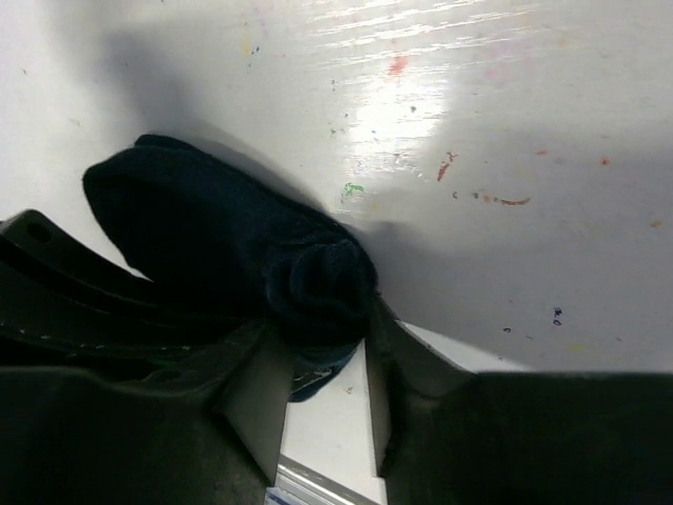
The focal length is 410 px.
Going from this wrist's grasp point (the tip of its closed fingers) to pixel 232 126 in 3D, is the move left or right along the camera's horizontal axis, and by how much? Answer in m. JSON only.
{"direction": "left", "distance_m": 0.032}

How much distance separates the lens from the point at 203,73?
13.2cm

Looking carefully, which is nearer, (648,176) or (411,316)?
(648,176)

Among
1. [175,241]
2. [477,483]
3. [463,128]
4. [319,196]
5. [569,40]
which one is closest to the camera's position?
[477,483]

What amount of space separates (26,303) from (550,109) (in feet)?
0.495

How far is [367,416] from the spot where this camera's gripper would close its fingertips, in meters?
0.080

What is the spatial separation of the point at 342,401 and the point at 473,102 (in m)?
0.157

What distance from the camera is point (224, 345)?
0.095 m

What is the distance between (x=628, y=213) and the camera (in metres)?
0.090

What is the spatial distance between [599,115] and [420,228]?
2.09 inches

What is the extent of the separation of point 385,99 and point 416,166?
1.9 cm

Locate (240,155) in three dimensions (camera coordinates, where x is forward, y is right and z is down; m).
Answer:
(0.144, -0.036, -0.033)

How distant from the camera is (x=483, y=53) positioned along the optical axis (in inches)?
3.45

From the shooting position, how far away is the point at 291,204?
5.60 inches

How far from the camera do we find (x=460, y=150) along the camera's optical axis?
102 millimetres

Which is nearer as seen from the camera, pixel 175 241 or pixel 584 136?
pixel 584 136

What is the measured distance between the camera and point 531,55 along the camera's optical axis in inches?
3.27

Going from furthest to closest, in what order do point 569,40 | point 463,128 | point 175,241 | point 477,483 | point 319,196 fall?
1. point 175,241
2. point 319,196
3. point 463,128
4. point 569,40
5. point 477,483

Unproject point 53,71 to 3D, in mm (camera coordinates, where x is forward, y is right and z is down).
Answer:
(175, -125, -77)

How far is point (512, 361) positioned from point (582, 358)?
0.81 inches

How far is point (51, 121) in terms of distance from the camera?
200 millimetres

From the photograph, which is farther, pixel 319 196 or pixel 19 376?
pixel 319 196

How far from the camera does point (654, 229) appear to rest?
0.292 feet

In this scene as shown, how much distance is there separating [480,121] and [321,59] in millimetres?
44

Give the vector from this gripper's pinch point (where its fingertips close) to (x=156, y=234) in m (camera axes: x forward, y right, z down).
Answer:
(0.017, -0.071, -0.025)

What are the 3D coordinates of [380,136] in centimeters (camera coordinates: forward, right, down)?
(11.2, 0.9, -3.1)

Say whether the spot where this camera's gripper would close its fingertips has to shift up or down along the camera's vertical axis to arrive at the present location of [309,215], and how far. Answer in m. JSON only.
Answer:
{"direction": "up", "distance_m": 0.030}
